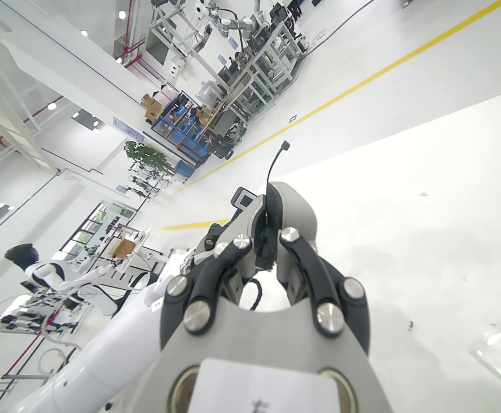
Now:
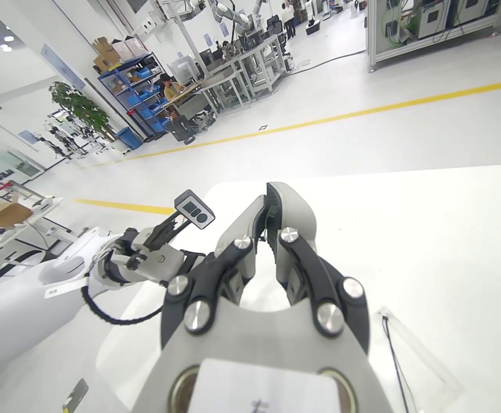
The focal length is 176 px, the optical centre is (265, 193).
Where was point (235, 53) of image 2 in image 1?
[247, 59]
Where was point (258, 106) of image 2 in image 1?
[282, 100]
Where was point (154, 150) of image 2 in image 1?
[204, 173]
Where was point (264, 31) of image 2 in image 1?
[269, 25]
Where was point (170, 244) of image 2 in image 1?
hidden
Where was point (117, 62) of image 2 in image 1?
[160, 109]
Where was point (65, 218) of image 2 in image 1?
[156, 244]
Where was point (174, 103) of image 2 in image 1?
[209, 127]
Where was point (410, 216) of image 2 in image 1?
out of view
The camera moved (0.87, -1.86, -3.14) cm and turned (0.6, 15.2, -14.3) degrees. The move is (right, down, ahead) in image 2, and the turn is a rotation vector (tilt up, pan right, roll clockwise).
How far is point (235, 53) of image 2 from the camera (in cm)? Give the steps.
In image 1: (247, 59)
Lens distortion: small
Corrected for the turn = (247, 59) rotated by (-0.6, -15.2, 14.3) degrees = (234, 51)
Shift in y = 51 - 53 = -2 px, too small to triangulate
Estimated depth ~ 351.6 cm
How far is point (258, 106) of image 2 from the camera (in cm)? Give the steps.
In image 1: (282, 100)
Lens distortion: small
Corrected for the turn = (282, 100) rotated by (-0.6, -15.2, 14.3) degrees = (258, 104)
Shift in y = 104 - 106 = -2 px, too small to triangulate
Estimated depth ~ 339.8 cm
